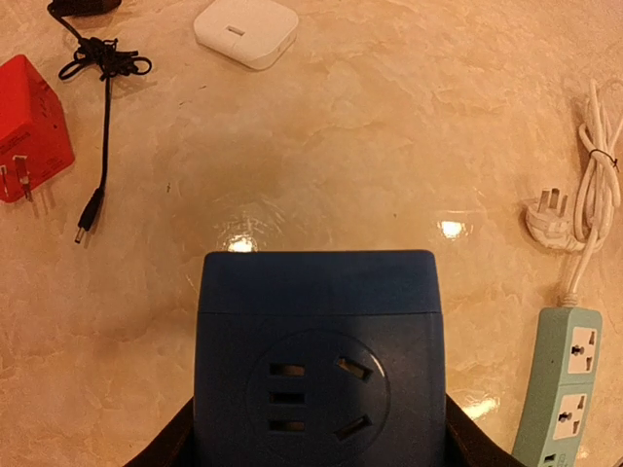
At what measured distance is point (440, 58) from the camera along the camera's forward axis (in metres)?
0.246

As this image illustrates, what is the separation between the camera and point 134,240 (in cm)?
18.1

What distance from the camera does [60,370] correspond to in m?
0.158

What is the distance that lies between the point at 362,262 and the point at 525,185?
227mm

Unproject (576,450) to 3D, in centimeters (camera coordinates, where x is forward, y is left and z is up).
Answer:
(17.1, -20.3, -16.7)

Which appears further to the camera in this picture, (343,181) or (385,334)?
(343,181)

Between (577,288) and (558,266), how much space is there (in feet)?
0.108

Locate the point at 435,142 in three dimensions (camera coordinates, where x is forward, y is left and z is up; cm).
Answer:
(22.7, -8.7, 6.5)

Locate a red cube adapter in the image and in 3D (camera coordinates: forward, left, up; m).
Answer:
[30, 131], at (0.132, 0.147, 0.053)

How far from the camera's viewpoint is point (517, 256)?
223mm

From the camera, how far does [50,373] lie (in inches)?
6.13

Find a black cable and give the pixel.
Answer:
(106,126)

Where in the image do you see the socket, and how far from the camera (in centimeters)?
(316, 360), 7.2 centimeters

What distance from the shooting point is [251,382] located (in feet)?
0.232

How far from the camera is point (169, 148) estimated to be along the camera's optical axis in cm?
19.5

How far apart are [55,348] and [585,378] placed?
14.17 inches

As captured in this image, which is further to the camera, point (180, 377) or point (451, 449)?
point (180, 377)

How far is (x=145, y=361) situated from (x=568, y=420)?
0.937ft

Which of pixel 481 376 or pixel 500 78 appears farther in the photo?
pixel 500 78

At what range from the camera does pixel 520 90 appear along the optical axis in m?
0.258
